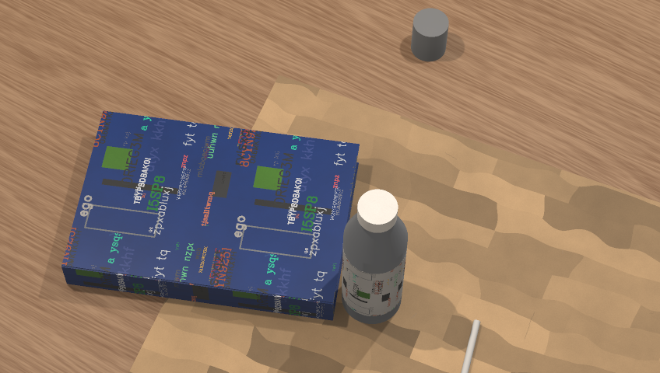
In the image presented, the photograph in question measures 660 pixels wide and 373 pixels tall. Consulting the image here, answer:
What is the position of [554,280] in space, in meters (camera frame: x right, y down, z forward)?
(0.186, 0.078, 1.266)

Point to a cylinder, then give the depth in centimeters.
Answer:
(430, 34), 134.7 centimeters

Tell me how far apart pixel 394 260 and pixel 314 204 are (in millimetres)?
130

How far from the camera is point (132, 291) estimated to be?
1255mm

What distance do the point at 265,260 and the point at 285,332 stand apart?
2.39 inches

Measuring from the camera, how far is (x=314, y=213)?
4.135 feet

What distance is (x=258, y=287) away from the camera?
1.225 meters

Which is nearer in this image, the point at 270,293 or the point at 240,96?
the point at 270,293

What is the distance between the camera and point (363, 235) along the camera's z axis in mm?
1140

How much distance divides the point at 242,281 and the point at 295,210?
7.8 cm

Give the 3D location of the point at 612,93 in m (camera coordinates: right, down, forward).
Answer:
(0.252, -0.083, 1.363)

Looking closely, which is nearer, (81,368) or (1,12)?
(81,368)

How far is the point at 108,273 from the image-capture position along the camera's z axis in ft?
4.044

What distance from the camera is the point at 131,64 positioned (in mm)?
1375

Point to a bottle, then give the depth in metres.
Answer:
[373, 259], 1.150 metres

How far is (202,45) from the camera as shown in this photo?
1386mm

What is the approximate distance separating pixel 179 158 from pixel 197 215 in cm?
5.8

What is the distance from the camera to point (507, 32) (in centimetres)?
139.6

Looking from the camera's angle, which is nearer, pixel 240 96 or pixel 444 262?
pixel 444 262
